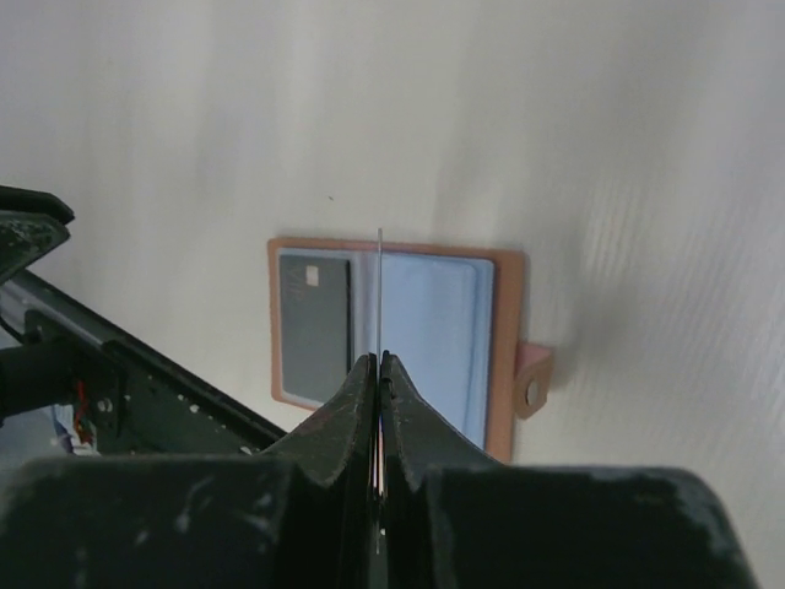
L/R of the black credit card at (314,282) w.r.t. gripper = Left.
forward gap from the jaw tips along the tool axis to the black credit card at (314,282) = 4.0 inches.
